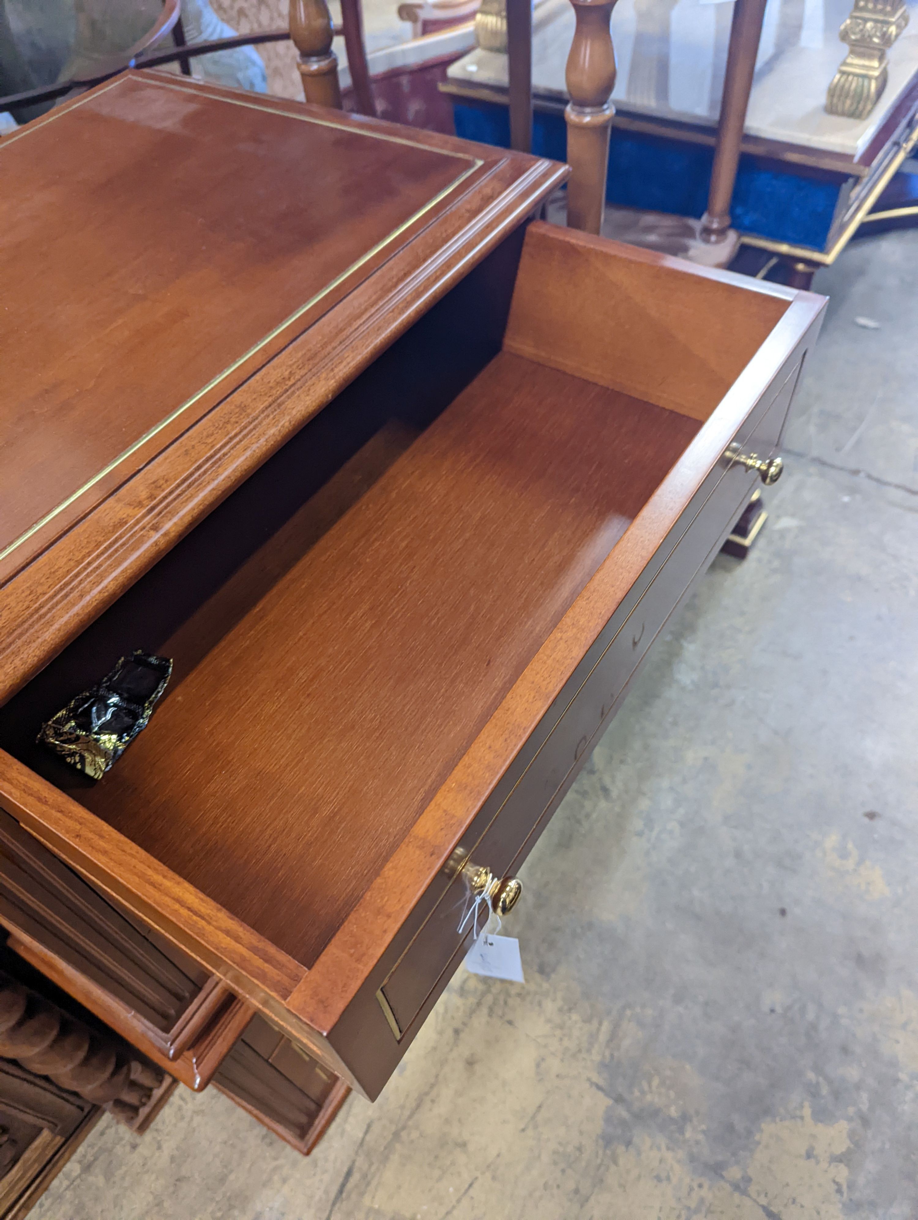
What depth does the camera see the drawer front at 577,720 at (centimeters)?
71.2 cm

